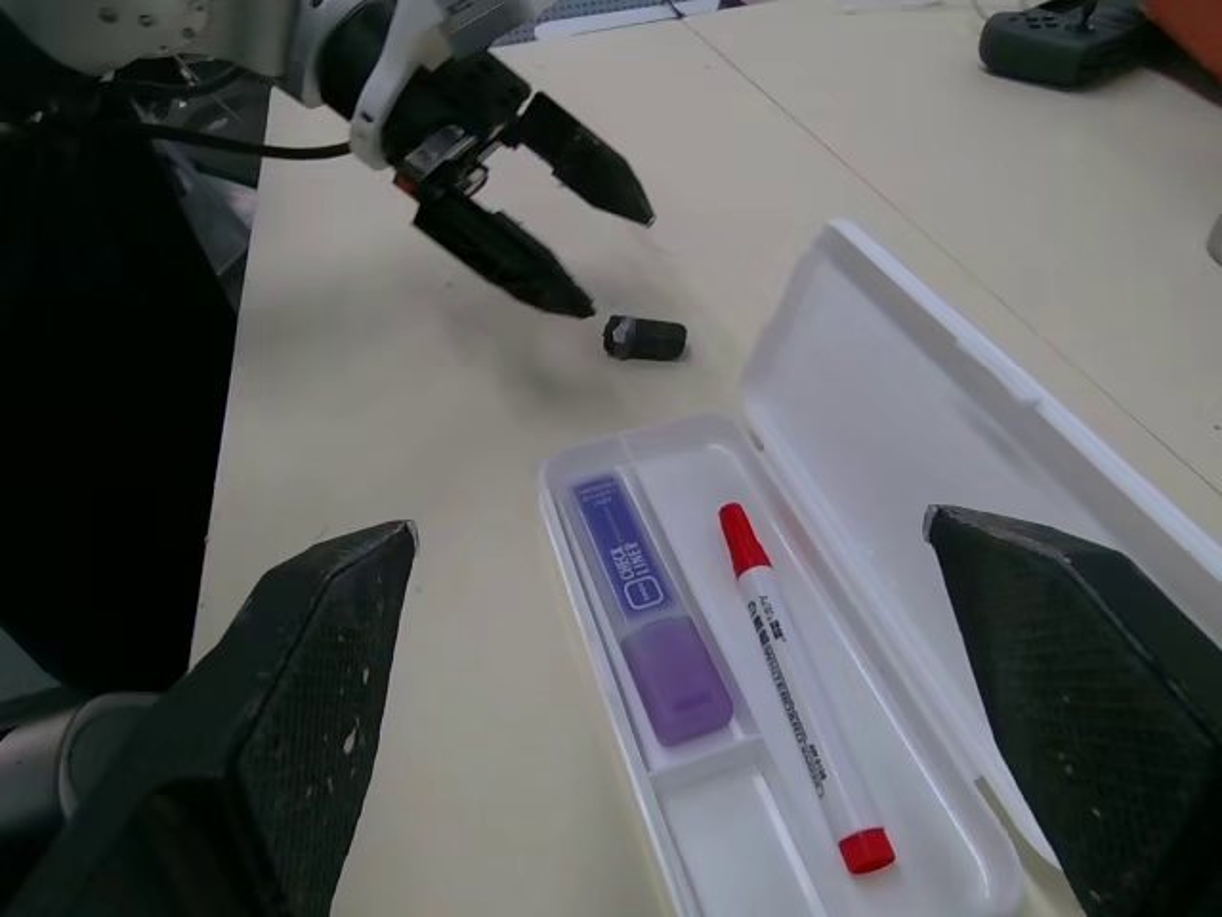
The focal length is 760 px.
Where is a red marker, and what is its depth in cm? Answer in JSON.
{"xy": [846, 801], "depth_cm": 21.1}
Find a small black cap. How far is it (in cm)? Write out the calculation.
Location: (631, 339)
Endpoints: (603, 336), (684, 340)
Span in the image = sqrt((684 - 603)**2 + (340 - 336)**2) = 81 px
Actual span ~ 3.8 cm
Distance = focal length * actual span / span in the image = 760 * 3.8 / 81 = 35.7 cm
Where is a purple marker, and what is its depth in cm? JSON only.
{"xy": [680, 686], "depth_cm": 23.6}
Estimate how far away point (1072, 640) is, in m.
0.07
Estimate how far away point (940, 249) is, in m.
0.42
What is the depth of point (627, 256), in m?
0.43
